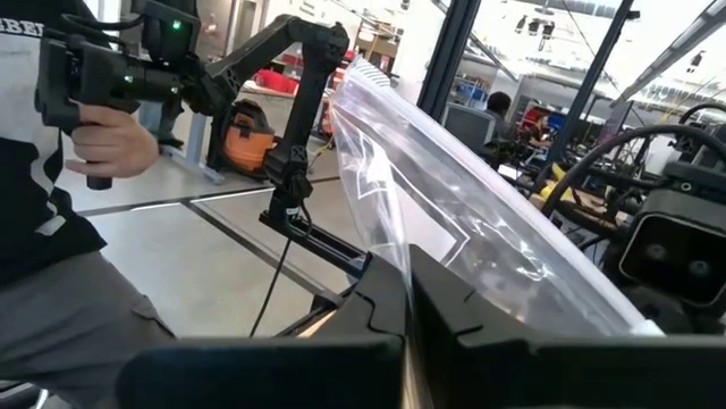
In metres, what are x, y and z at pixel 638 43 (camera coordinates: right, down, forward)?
(3.048, -1.739, 4.008)

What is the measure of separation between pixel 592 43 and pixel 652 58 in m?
0.738

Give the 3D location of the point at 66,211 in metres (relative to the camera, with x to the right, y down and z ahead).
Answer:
(-0.521, 0.018, 0.643)

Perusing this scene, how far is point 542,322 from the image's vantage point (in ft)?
0.394

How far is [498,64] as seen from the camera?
4.863m

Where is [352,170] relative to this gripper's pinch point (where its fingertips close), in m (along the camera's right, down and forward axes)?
(-0.014, -0.028, 0.009)

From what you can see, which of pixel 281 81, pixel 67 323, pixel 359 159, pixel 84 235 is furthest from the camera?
pixel 281 81

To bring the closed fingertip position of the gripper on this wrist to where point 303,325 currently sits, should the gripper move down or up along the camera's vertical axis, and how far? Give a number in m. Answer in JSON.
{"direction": "down", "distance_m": 0.155}

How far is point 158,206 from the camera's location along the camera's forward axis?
233.7cm

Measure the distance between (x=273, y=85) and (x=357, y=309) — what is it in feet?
11.950

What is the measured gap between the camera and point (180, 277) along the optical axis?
1.756 metres

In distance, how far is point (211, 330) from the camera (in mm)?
1505

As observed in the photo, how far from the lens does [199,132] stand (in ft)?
9.924

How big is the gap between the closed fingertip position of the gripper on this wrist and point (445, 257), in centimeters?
2.2

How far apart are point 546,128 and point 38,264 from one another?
16.072ft

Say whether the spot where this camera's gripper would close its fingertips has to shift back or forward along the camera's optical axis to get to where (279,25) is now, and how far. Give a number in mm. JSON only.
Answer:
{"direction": "forward", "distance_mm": 489}

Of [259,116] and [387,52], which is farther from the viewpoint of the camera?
[387,52]

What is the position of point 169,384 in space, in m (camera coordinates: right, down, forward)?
(-0.018, 0.017, 0.035)

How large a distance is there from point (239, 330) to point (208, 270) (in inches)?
18.05

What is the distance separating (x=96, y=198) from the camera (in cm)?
223.1

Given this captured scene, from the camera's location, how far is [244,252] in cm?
212.8

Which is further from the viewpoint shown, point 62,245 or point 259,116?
point 259,116

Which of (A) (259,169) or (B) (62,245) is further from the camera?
(A) (259,169)

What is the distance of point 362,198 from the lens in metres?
0.113

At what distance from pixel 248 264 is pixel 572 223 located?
66.07 inches

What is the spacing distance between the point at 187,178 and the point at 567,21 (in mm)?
4739

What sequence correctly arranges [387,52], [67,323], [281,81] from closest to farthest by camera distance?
[67,323] < [281,81] < [387,52]
